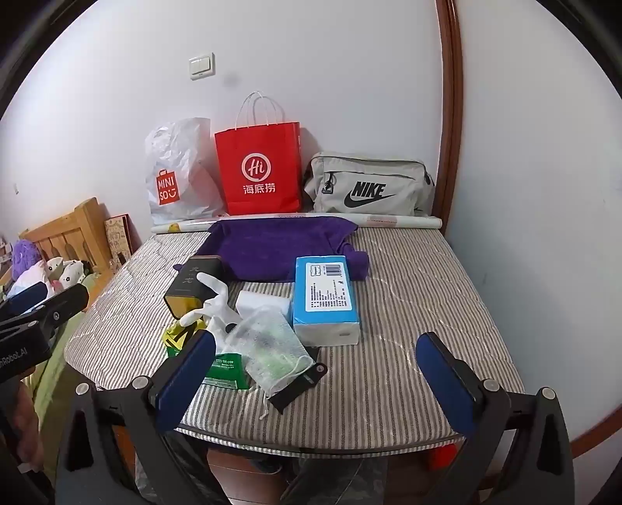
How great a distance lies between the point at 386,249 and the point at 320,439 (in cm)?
44.1

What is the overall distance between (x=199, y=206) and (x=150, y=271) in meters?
0.24

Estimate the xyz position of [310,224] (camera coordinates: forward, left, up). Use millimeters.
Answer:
(613, 14, 103)

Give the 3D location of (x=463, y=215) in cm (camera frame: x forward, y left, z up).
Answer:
(66.7, -48.2, 16.1)

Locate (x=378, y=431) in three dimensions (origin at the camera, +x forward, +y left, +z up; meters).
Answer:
(0.234, -0.077, -0.205)

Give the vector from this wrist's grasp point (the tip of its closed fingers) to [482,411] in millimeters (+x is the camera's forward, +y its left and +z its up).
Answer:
(-77, -53, -11)

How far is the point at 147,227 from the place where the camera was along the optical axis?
840 mm

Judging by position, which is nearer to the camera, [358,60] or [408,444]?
[408,444]

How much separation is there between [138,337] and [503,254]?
84.1 centimetres

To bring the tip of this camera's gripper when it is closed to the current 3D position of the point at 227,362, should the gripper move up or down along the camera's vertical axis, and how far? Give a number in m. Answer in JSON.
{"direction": "down", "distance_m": 0.092}

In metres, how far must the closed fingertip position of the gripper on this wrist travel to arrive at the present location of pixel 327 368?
0.22

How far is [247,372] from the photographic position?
0.988 ft

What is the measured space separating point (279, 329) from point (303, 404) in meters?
0.11

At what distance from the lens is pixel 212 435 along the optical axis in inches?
9.23

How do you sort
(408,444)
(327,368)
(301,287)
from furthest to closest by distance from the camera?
(301,287) → (327,368) → (408,444)

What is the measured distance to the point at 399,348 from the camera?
334mm

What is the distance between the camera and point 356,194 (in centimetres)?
62.7

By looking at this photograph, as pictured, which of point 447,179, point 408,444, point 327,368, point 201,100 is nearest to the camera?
point 408,444

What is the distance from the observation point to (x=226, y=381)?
28.2 cm

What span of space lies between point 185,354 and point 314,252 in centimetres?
46.3

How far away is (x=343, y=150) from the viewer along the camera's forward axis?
0.71 meters

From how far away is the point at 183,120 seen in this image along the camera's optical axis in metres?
0.52

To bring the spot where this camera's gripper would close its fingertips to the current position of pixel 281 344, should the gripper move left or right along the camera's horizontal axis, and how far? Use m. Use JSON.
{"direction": "left", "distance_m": 0.048}

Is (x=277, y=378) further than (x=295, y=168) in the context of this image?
No

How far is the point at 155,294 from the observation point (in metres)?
0.44

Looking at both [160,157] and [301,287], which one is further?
[160,157]

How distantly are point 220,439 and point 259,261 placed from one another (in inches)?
14.42
